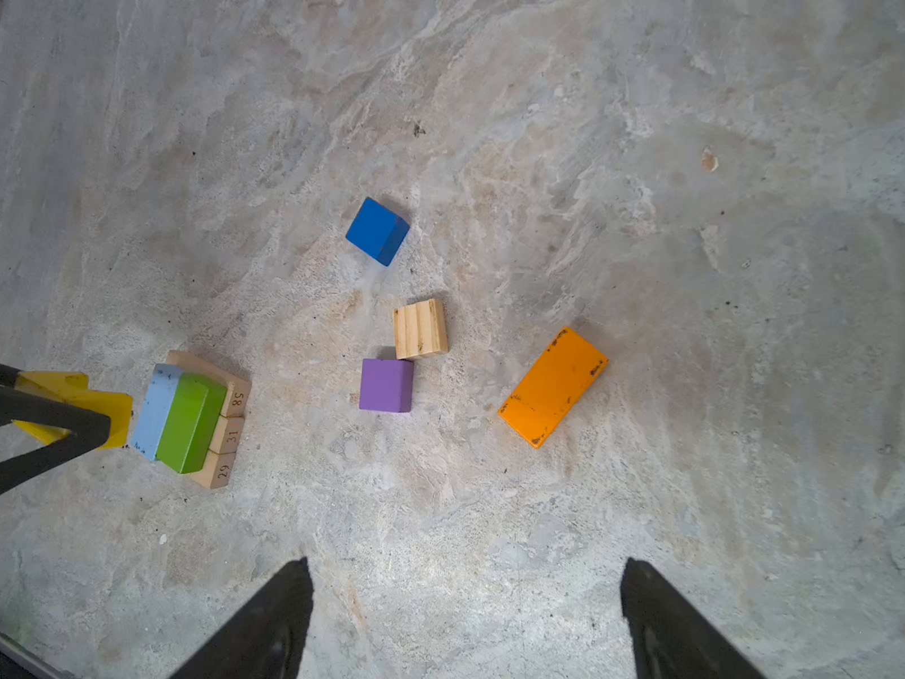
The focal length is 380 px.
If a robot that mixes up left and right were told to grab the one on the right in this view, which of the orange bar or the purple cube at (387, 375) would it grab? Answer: the purple cube
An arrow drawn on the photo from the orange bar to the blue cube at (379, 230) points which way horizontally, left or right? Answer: left
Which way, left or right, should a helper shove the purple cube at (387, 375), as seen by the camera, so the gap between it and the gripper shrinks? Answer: right
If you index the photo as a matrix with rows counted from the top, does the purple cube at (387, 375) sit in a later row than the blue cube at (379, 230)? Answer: yes
